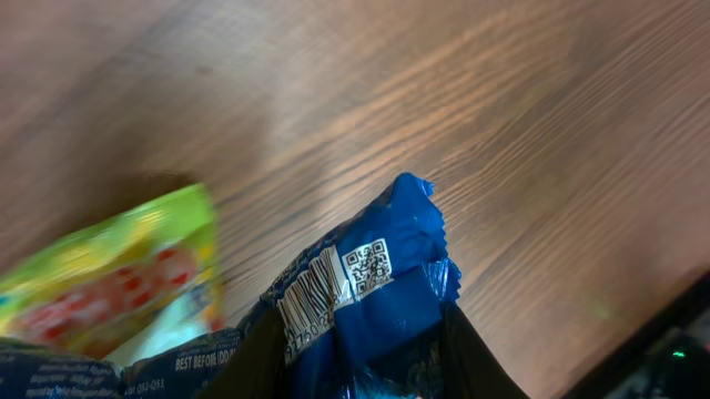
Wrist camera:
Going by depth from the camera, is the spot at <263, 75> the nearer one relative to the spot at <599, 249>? Yes
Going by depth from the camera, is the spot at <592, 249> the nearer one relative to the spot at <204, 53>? No
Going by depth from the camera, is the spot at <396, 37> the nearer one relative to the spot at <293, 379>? No
